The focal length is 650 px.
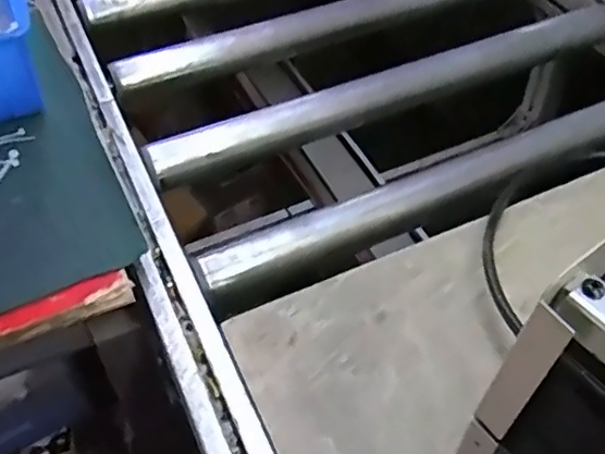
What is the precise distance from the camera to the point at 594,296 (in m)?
0.218

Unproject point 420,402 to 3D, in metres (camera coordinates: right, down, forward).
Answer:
(0.081, 0.120, 0.450)

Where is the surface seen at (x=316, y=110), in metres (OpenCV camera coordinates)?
(0.014, -0.121, 0.673)

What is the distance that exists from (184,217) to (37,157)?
557 mm

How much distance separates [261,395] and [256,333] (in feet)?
0.157

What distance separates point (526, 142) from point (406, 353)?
0.928 feet

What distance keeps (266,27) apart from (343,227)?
0.302 metres

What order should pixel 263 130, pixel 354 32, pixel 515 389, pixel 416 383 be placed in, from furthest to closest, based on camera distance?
1. pixel 354 32
2. pixel 263 130
3. pixel 416 383
4. pixel 515 389

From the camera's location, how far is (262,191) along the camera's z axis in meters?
1.143

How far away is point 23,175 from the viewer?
54.6cm

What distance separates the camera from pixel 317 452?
42.7 cm

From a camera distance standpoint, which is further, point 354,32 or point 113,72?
point 354,32

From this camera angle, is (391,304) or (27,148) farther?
(27,148)

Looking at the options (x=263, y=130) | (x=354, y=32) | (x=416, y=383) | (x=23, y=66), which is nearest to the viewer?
(x=416, y=383)

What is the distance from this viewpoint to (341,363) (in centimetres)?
46.3

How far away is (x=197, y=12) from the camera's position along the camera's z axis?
0.852 metres

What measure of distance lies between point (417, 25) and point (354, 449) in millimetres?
585

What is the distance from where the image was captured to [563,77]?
965 millimetres

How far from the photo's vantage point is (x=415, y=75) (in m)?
0.708

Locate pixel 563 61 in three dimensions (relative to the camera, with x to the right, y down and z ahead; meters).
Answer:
(0.382, -0.243, 0.939)

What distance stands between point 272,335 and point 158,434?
13.26 inches

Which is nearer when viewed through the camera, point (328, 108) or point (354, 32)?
point (328, 108)

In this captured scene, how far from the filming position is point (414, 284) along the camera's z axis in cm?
50.6
